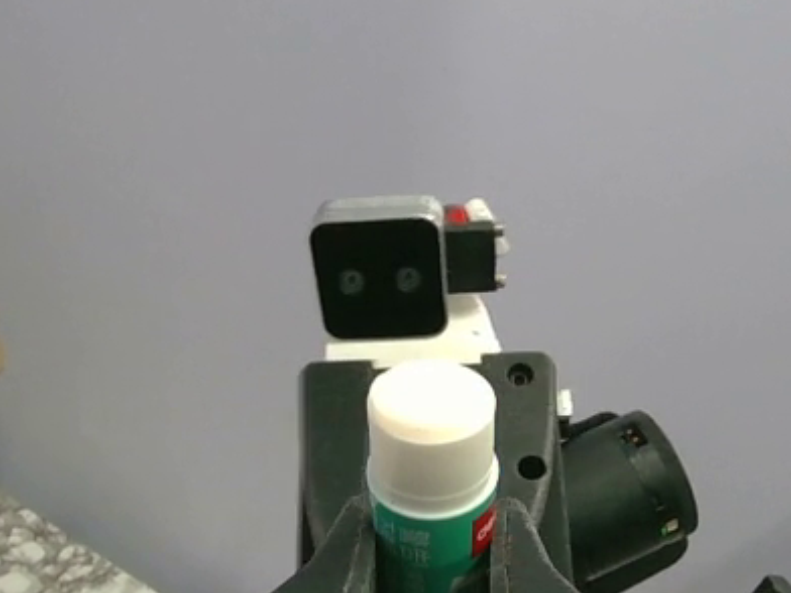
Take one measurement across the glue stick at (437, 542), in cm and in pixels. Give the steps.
Real span ≈ 1.7 cm
Edges: (378, 542), (489, 542)
Span in the image = 489 - 378 = 111 px
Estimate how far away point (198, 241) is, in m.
0.68
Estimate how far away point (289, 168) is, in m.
0.65
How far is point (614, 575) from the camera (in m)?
0.33
